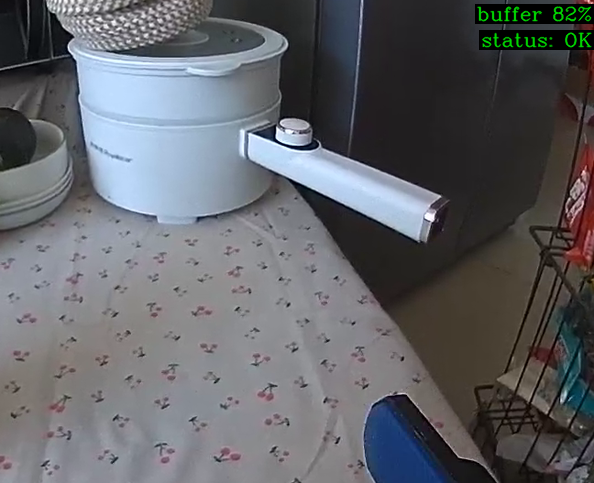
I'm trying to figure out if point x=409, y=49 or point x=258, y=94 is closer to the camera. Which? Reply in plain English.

When point x=409, y=49 and point x=258, y=94 are compared by distance to the camera, the closer is point x=258, y=94.

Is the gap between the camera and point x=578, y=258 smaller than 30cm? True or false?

false

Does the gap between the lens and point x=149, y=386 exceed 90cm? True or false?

false

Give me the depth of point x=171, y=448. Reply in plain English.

The z-distance from the camera to point x=171, y=448 is 34.8cm.

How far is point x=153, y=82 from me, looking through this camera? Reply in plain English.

The photo places point x=153, y=82 at a depth of 48.9cm.

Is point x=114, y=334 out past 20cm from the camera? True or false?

true

